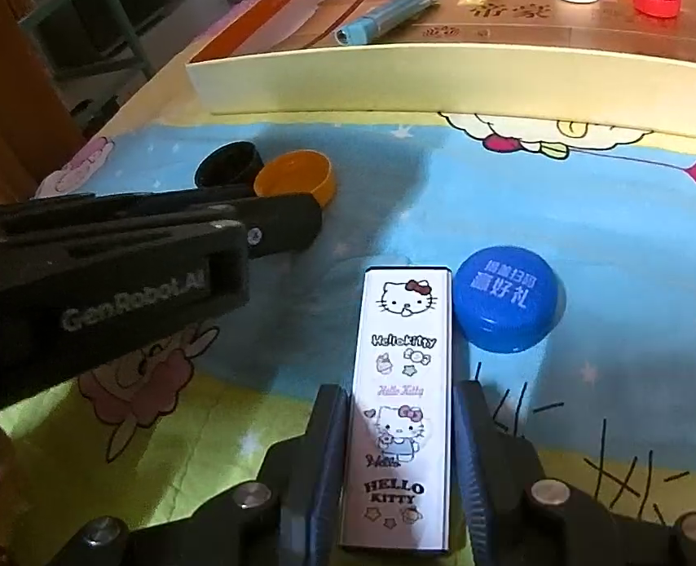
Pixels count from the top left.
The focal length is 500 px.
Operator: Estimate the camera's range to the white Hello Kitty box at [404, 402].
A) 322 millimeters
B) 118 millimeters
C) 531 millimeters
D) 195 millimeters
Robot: B)
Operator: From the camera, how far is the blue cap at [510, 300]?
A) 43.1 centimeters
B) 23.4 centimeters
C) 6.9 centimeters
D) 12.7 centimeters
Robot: D)
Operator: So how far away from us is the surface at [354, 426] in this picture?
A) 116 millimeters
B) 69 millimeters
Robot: A)
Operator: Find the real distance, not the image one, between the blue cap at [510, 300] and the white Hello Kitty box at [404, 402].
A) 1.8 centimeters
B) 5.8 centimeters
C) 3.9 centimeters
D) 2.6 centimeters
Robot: C)
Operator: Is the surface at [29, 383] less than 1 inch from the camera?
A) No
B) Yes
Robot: A)
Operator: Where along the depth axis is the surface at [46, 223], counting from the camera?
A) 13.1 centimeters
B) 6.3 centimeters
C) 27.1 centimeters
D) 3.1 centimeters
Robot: A)
